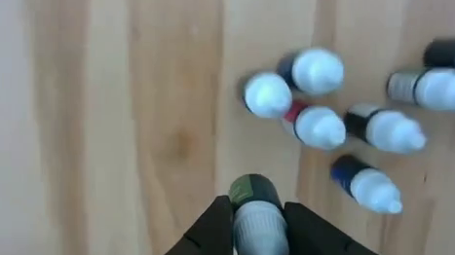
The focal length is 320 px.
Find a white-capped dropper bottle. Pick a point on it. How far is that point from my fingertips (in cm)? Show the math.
Where the fingertips would meet: at (261, 212), depth ≈ 11.0 cm
White-capped dropper bottle: at (442, 90), depth ≈ 13.0 cm
Ahead = object depth - fingertip depth = 13.0 - 11.0 = 2.0 cm
Right of the fingertips ≈ 7.7 cm
Down from the fingertips ≈ -4.7 cm
Straight-line distance = sqrt(ahead^2 + right^2 + down^2) = sqrt(2.0^2 + 7.7^2 + (-4.7)^2) = 9.2 cm
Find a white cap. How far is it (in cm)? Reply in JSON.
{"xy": [267, 96], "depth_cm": 11.9}
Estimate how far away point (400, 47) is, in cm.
15.9
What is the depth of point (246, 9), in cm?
14.5
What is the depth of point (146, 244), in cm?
17.5
